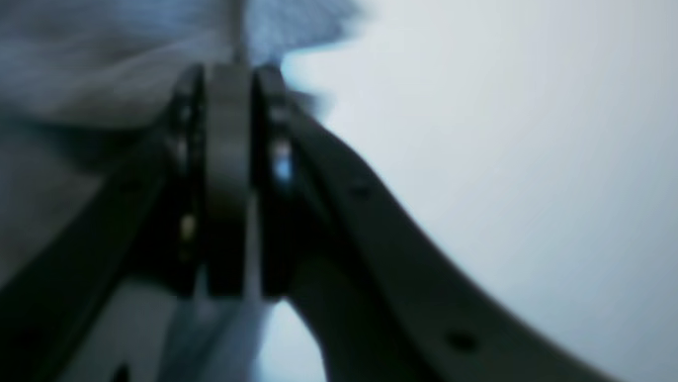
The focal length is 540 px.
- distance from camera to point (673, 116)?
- 30.1cm
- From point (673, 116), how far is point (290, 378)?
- 22.9cm
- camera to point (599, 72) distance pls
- 28.5cm
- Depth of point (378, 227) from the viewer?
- 7.6cm
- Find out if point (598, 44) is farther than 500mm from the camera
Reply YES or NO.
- NO
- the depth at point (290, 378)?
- 24.3cm
